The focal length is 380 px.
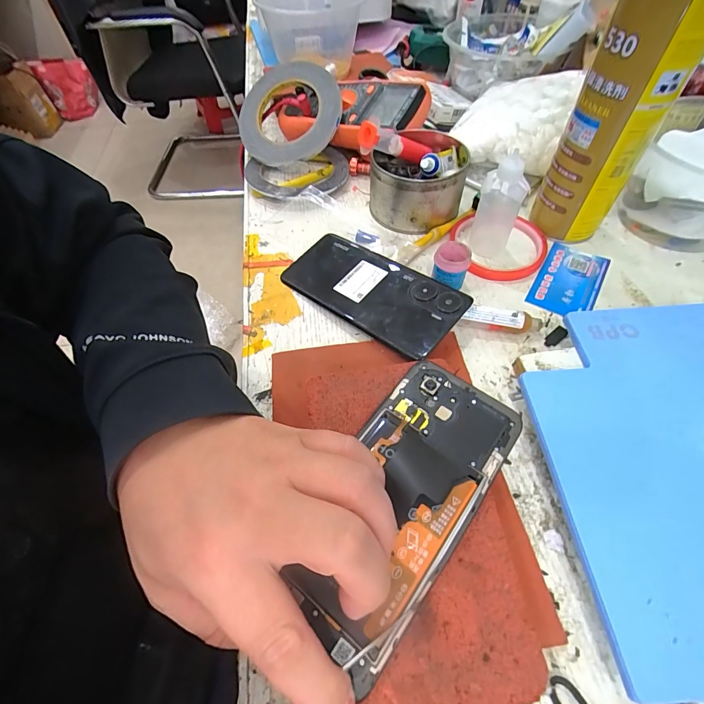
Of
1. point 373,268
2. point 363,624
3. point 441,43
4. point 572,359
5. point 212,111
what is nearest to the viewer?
point 363,624

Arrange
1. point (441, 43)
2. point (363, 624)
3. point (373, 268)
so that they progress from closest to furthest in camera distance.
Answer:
point (363, 624) < point (373, 268) < point (441, 43)

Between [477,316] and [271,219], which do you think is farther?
[271,219]

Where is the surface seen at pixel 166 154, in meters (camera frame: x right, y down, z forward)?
(-1.079, -1.149, 2.191)

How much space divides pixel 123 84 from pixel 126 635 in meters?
1.96

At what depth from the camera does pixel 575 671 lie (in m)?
0.19

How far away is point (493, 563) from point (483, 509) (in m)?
0.03

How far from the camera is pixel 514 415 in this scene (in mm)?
225

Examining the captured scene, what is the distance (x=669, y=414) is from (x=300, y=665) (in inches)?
10.08

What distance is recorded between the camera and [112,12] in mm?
1253

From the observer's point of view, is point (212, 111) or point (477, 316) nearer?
point (477, 316)

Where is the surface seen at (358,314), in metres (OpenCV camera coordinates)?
(0.005, -0.031, 0.309)

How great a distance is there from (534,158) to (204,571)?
0.47 meters

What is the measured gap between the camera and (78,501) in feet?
0.84

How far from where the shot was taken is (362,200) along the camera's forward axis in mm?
428

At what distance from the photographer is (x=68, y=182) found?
0.28 meters

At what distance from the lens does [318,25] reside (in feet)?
1.94

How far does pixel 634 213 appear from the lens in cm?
37.9

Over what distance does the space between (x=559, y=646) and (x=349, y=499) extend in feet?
0.47

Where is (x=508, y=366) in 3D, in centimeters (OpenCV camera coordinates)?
(12.2, 1.1, 29.3)

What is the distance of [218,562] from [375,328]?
0.636 ft

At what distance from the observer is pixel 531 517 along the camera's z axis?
23.1cm

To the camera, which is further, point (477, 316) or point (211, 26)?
point (211, 26)
